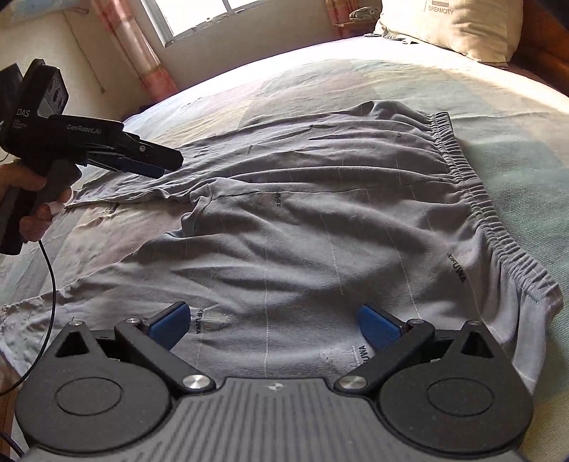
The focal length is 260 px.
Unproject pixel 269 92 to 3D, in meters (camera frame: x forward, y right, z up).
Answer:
(0.540, -0.016, 0.350)

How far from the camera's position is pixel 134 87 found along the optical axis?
2.106 meters

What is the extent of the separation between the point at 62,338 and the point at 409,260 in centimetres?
18.3

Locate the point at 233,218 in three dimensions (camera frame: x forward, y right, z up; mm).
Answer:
(237, -39, 23)

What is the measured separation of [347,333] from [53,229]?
767 mm

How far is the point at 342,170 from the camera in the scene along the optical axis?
0.231m

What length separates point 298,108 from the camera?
0.402 metres

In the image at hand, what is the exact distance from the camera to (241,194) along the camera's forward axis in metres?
0.273

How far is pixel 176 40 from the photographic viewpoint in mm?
1857

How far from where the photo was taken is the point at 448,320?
119 millimetres

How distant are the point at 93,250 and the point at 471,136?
53.5 centimetres

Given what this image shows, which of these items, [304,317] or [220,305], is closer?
[304,317]

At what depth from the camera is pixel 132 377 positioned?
0.177 ft

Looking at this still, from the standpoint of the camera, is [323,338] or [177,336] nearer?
[177,336]

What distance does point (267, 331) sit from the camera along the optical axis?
162 mm

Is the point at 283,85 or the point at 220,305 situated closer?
the point at 220,305

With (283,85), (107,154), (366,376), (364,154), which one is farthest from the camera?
(283,85)

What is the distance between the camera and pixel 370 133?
0.864 ft

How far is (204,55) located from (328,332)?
268.2 centimetres

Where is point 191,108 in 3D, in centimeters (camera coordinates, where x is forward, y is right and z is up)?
(72.5, -26.5, 42.9)

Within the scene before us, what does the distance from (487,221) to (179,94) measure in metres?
1.616

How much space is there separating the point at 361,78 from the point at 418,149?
335 millimetres

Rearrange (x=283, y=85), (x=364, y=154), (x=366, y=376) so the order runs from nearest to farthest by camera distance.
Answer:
(x=366, y=376) < (x=364, y=154) < (x=283, y=85)
